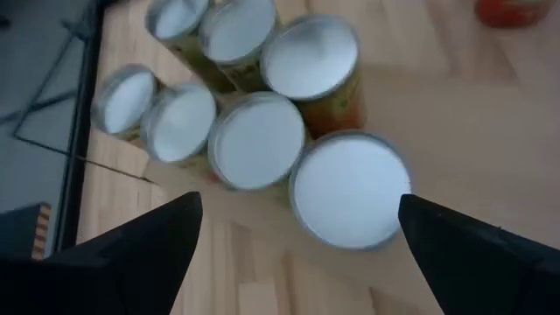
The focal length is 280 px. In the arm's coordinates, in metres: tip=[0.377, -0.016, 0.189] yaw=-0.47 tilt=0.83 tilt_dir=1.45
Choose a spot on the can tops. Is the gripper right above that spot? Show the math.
Can tops: pixel (350, 187)
Going straight down, the gripper lands at: (334, 231)
Error right in the picture ≈ 0.012 m
Error up in the picture ≈ 0.023 m
Picture right, in the arm's axes = (cos(yaw), sin(yaw)) = (cos(-0.47), sin(-0.47)) = (0.892, -0.453)
Picture up, in the arm's axes = (-sin(yaw), cos(yaw)) = (0.453, 0.892)
Move = error right * picture right + error up * picture up = 0.012 * (0.892, -0.453) + 0.023 * (0.453, 0.892) = (0.021, 0.015) m
New position = tip + move = (0.377, -0.016) + (0.021, 0.015) = (0.398, -0.001) m
Distance to move = sqrt(0.021^2 + 0.015^2) = 0.026 m
Lined up (within 0.02 m)? 0.026 >= 0.02, so no
